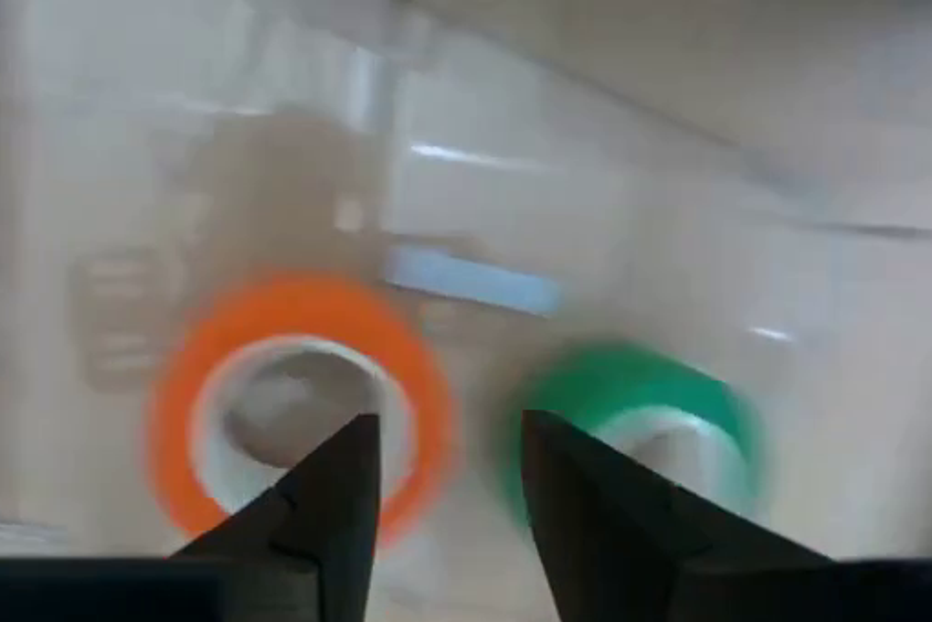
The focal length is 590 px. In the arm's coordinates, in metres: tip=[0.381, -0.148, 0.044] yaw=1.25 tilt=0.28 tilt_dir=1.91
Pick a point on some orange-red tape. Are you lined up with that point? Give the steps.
Orange-red tape: at (302, 412)
Going straight down, the gripper lands at: (400, 376)
Gap right in the image ~ -0.024 m
Gap up in the image ~ -0.010 m
Image right, in the arm's axes = (cos(yaw), sin(yaw)) = (cos(1.25), sin(1.25)) = (0.315, 0.949)
Image up, in the arm's axes = (-sin(yaw), cos(yaw)) = (-0.949, 0.315)
Move = gap right * image right + gap up * image up = -0.024 * (0.315, 0.949) + (-0.010) * (-0.949, 0.315) = (0.002, -0.026) m
Target = tip + move = (0.381, -0.148) + (0.002, -0.026) = (0.383, -0.174) m
Distance to move = sqrt(0.002**2 + (-0.026)**2) = 0.026 m
Lined up (within 0.02 m)? 0.026 >= 0.02, so no
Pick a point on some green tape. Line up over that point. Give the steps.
Green tape: at (636, 425)
Going straight down, the gripper lands at: (400, 376)
Gap right in the image ~ 0.057 m
Gap up in the image ~ -0.012 m
Image right, in the arm's axes = (cos(yaw), sin(yaw)) = (cos(1.25), sin(1.25)) = (0.315, 0.949)
Image up, in the arm's axes = (-sin(yaw), cos(yaw)) = (-0.949, 0.315)
Move = gap right * image right + gap up * image up = 0.057 * (0.315, 0.949) + (-0.012) * (-0.949, 0.315) = (0.029, 0.050) m
Target = tip + move = (0.381, -0.148) + (0.029, 0.050) = (0.410, -0.098) m
Distance to move = sqrt(0.029**2 + 0.050**2) = 0.058 m
Lined up before moving (within 0.02 m)? 0.058 >= 0.02, so no
